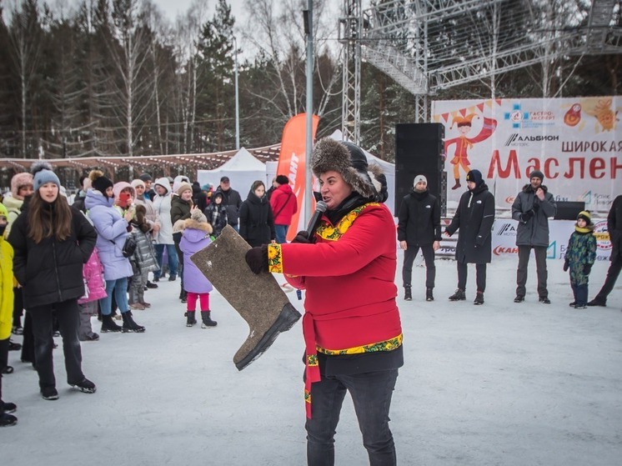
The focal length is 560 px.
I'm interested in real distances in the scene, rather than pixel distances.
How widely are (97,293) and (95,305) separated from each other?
0.62m

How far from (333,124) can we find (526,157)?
2064 centimetres

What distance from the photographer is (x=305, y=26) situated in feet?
30.6

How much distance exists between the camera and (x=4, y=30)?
115ft

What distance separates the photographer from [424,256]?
768cm

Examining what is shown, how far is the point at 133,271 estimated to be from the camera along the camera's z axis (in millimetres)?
6773

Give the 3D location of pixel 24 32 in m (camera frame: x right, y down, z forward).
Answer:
(-18.08, -12.68, 35.16)

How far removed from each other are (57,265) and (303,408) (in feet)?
6.28

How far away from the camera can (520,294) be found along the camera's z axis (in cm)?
740

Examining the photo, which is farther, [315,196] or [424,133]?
[424,133]

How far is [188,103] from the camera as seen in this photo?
36219mm

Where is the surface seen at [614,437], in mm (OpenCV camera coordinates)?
(1764, 1186, 3232)

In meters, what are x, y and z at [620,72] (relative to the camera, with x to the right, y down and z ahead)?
(13.62, -7.07, 24.48)

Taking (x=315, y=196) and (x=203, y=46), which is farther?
(x=203, y=46)

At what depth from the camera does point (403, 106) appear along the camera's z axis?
32000 millimetres

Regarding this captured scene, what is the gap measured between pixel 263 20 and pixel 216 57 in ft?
37.7

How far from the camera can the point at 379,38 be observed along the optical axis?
47.2 feet

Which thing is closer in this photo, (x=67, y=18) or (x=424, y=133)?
(x=424, y=133)

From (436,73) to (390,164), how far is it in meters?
7.61

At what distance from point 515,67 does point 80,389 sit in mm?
19479

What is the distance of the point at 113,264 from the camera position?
5703mm

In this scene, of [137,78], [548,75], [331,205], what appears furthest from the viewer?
[137,78]

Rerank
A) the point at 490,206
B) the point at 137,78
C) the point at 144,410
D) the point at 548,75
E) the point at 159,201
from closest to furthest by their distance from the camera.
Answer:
the point at 144,410
the point at 490,206
the point at 159,201
the point at 548,75
the point at 137,78
